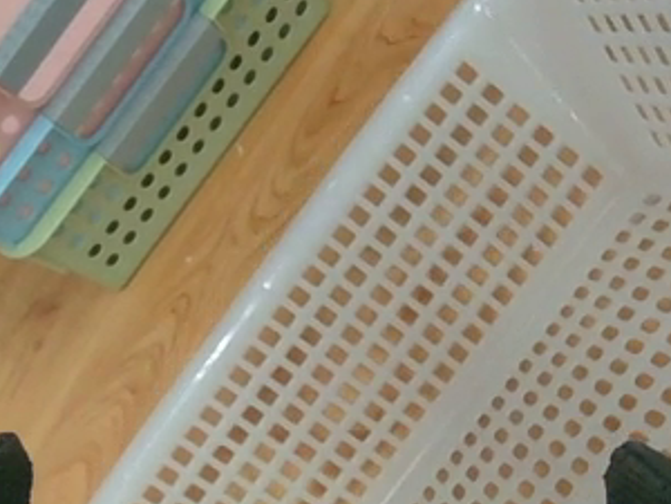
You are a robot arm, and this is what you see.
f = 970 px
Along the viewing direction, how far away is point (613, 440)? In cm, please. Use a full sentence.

Point (613, 440) appears at a camera distance of 37 centimeters.

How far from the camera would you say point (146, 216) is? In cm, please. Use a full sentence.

The camera sees point (146, 216) at a depth of 50 centimeters.

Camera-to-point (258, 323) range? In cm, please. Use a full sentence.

The z-distance from the camera to point (258, 323) is 36 centimeters.

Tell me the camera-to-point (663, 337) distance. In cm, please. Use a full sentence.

The range from the camera to point (663, 337) is 37 centimeters.

